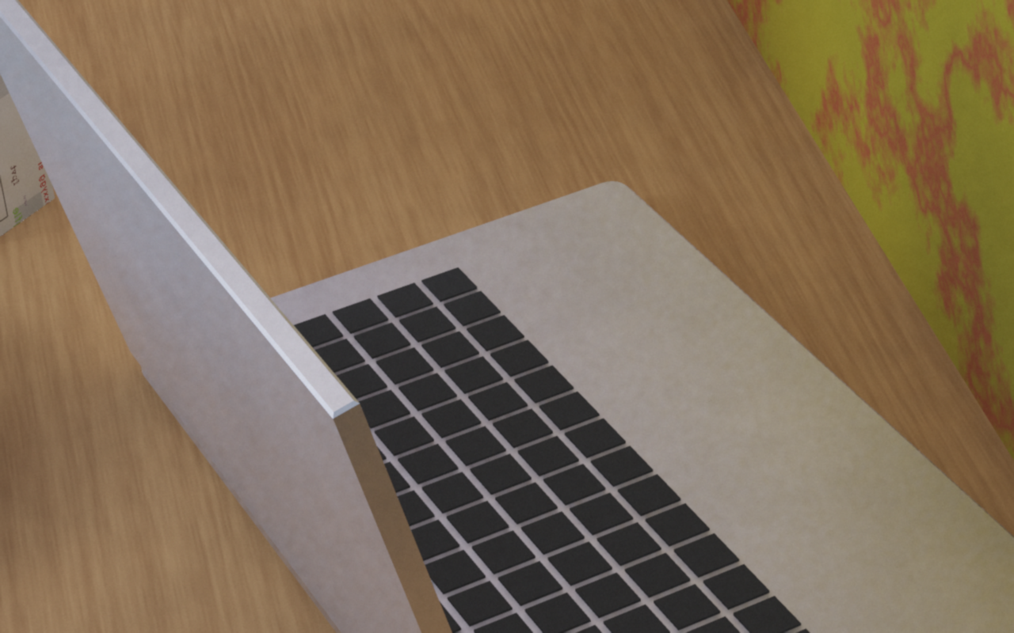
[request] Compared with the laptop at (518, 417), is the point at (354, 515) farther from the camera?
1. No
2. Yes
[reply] 1.
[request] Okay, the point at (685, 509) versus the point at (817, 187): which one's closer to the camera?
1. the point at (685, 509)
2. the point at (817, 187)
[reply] 1.
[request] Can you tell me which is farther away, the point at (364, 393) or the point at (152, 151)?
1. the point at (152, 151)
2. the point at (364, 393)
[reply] 1.
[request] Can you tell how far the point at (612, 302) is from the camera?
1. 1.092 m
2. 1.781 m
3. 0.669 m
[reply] 1.
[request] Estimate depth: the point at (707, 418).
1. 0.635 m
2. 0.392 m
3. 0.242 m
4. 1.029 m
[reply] 4.
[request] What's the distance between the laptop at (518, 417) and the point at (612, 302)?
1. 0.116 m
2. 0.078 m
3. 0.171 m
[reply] 2.
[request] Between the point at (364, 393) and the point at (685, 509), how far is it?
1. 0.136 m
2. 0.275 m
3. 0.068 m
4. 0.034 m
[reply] 1.
